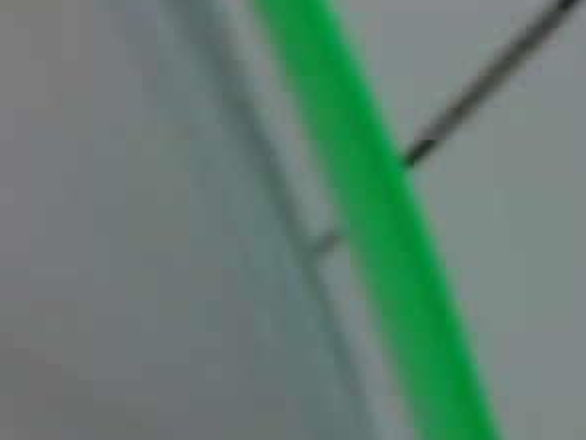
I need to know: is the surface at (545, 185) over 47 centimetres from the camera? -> No
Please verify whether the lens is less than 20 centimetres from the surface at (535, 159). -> No
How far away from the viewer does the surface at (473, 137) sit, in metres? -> 0.299
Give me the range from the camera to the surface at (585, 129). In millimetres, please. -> 296
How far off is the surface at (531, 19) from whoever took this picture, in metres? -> 0.288
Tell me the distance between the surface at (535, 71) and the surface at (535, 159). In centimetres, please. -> 2.2
